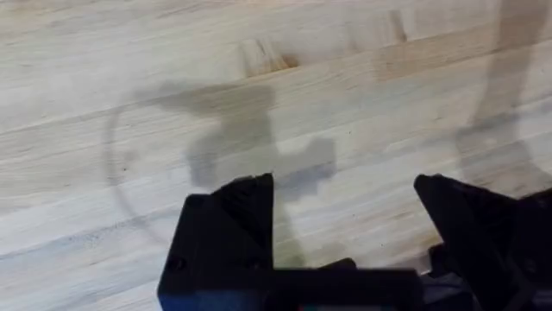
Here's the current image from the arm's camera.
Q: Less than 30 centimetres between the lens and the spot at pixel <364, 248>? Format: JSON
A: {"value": false}
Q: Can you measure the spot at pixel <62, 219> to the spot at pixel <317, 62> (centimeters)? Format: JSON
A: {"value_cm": 38.2}
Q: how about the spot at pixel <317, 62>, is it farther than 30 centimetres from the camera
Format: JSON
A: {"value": true}
